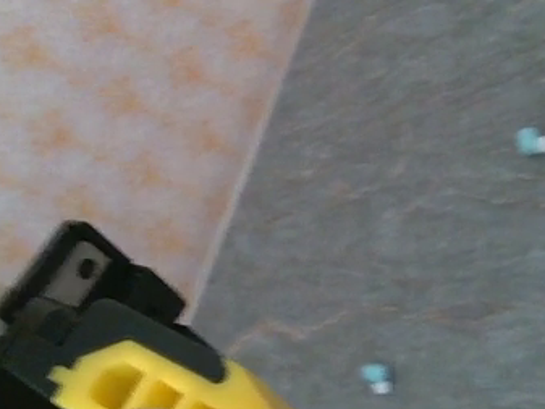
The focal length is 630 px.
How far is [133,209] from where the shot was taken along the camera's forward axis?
795mm

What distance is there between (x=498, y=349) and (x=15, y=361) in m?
0.375

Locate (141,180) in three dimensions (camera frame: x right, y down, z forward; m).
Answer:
(-0.166, -0.031, 0.795)

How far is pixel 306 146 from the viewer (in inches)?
27.70

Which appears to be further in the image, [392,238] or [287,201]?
[287,201]

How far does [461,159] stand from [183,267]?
43.9cm

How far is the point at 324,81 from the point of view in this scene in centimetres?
71.8

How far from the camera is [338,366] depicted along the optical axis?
553mm

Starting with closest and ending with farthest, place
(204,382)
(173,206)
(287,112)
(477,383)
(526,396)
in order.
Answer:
1. (204,382)
2. (526,396)
3. (477,383)
4. (287,112)
5. (173,206)

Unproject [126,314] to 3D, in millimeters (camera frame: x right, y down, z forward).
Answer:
(-34, 25, 145)

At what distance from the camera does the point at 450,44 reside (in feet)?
1.914

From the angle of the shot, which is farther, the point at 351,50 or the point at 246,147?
the point at 246,147

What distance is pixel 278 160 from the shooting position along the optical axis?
0.734 metres

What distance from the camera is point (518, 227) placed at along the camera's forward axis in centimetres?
46.5

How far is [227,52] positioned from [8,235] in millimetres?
360

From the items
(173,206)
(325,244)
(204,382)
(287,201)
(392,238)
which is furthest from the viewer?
(173,206)

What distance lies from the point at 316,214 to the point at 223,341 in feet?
0.587

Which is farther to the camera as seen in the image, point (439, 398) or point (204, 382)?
point (439, 398)

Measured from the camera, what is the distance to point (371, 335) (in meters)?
0.536

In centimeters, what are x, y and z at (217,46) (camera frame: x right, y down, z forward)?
(-7.3, -20.7, 82.8)

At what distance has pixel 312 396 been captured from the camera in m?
0.564

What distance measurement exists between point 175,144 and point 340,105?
240 mm

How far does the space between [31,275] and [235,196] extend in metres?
0.619
